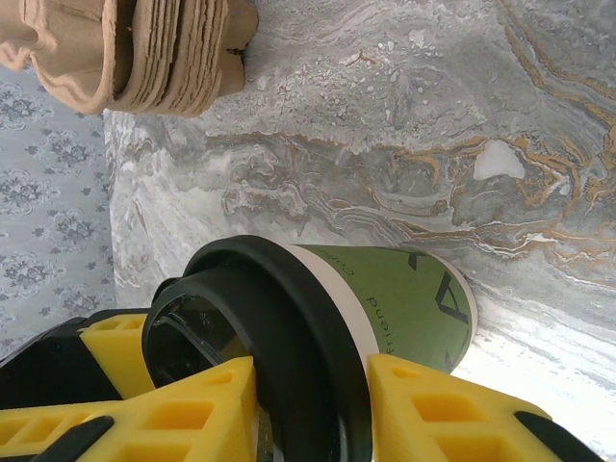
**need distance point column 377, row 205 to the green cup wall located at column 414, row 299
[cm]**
8.5cm

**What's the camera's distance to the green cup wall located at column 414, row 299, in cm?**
13.8cm

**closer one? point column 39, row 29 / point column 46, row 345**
Point column 46, row 345

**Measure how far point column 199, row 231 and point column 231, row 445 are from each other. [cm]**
31.2cm

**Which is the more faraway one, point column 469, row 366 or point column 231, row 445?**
Point column 469, row 366

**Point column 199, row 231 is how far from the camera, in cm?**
35.9cm

